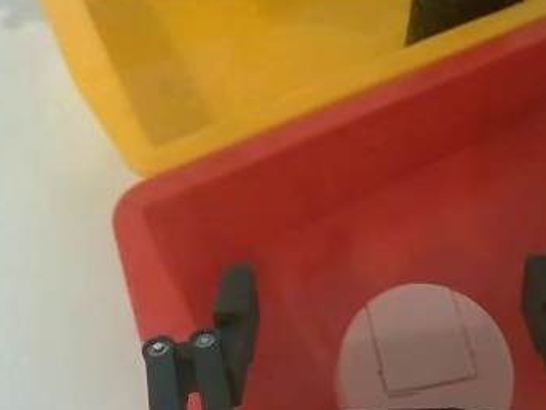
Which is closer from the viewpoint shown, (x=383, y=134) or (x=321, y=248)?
(x=383, y=134)

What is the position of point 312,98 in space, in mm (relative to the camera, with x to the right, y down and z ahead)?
(15, -41, 238)

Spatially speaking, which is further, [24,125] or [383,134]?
[24,125]

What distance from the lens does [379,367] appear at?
0.17 meters

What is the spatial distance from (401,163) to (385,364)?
0.12m

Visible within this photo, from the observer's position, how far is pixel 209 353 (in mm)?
154

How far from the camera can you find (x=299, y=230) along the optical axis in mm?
283

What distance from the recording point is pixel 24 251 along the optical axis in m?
0.29

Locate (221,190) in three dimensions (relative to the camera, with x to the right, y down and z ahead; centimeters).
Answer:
(-1.8, -0.5, 23.1)

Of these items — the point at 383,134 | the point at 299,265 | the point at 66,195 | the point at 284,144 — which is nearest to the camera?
the point at 284,144

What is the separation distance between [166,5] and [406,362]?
257 mm

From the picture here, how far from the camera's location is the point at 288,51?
1.106ft

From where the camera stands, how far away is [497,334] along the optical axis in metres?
0.18

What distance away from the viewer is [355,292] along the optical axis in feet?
0.89

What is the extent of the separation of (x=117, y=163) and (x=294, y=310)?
11.1cm

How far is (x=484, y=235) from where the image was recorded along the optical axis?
278 millimetres

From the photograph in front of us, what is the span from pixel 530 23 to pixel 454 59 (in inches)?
1.69

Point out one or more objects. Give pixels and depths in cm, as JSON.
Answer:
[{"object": "pink-lidded tub", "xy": [425, 359], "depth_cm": 17.5}]
